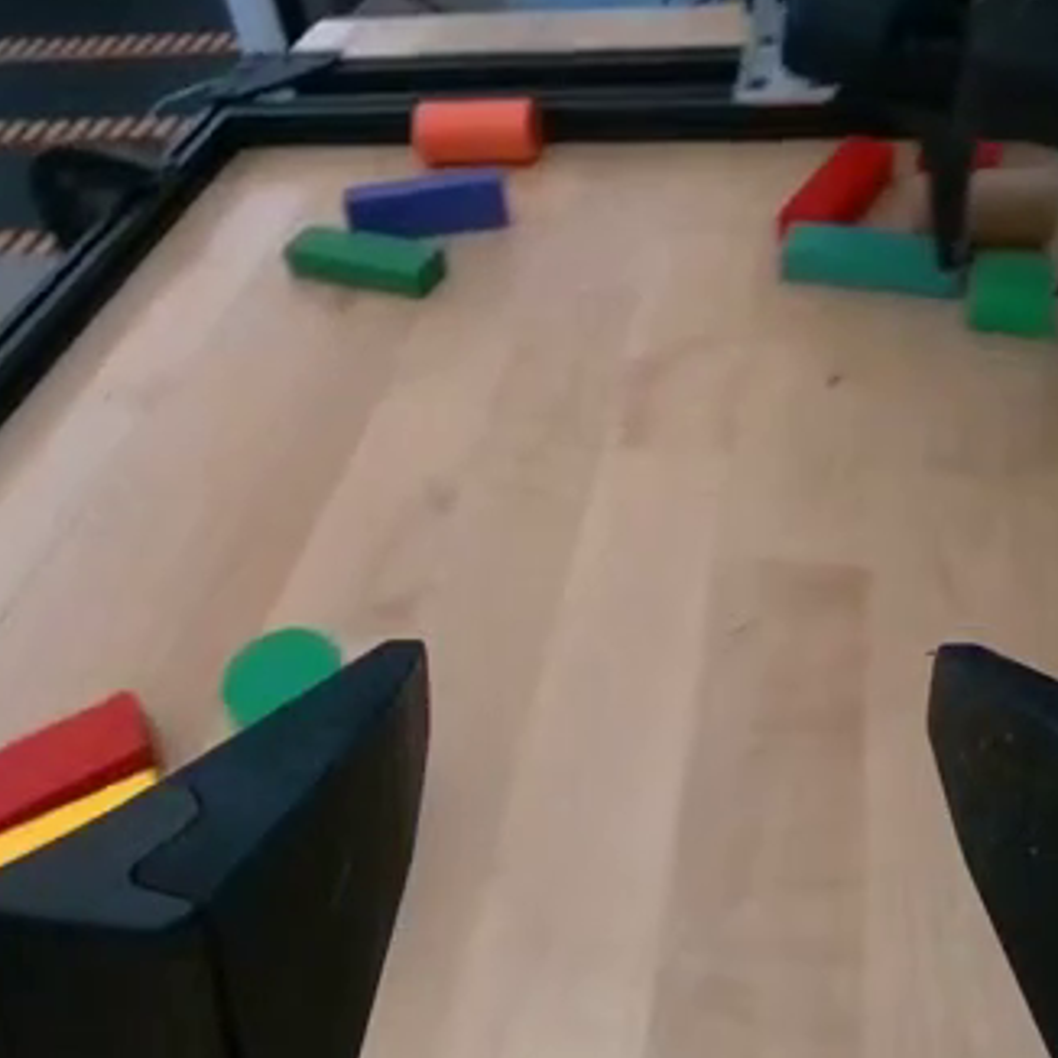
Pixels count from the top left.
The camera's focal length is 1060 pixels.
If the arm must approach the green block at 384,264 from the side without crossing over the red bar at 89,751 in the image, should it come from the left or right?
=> right
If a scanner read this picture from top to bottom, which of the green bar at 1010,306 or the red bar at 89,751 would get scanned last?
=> the red bar
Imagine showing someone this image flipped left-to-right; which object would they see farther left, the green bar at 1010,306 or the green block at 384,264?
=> the green bar
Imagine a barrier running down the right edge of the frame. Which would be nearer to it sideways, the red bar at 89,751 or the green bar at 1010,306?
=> the green bar
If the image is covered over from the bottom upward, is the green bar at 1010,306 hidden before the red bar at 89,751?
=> no
